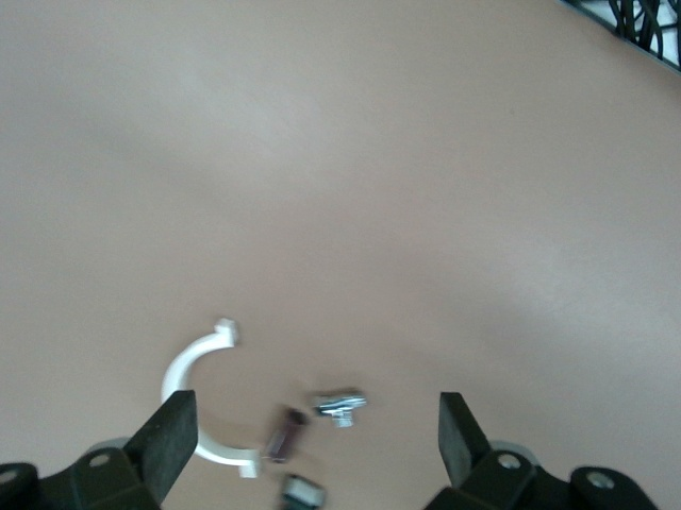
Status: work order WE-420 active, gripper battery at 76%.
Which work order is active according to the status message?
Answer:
The active work order is WE-420.
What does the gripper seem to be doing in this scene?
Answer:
Approaching small objects, perhaps to pick one up
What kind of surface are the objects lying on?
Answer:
A plain, smooth beige surface
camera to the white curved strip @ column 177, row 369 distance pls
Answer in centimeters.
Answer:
49.3 cm
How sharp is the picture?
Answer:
The picture is rather blurry, and the small objects have soft edges.
